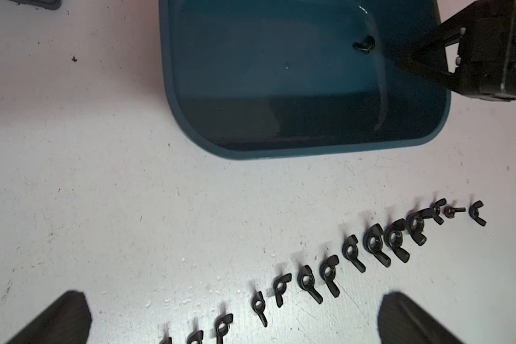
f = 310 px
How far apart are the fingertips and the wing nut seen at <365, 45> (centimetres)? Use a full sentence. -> From the fingertips, the distance to the wing nut seen at <365, 45> comes to 30.1 centimetres.
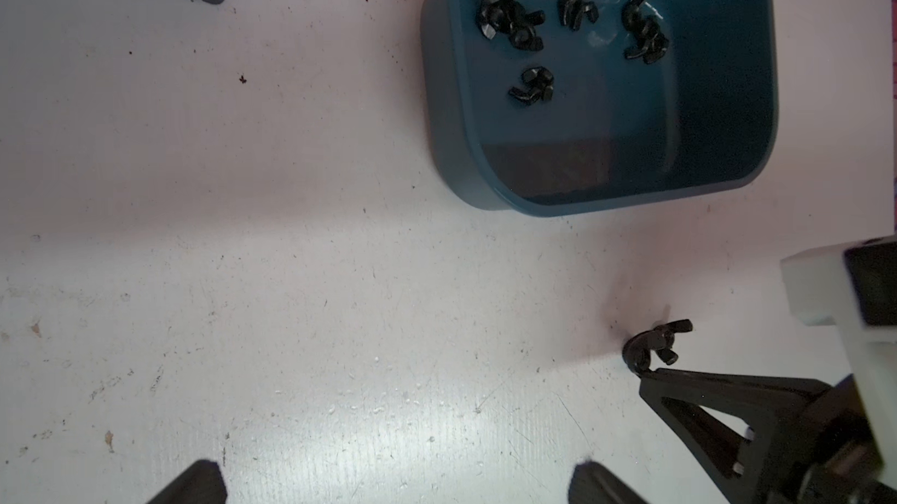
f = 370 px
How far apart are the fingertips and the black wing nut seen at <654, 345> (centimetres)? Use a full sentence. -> From the fingertips, the distance to the black wing nut seen at <654, 345> comes to 29.2 centimetres.
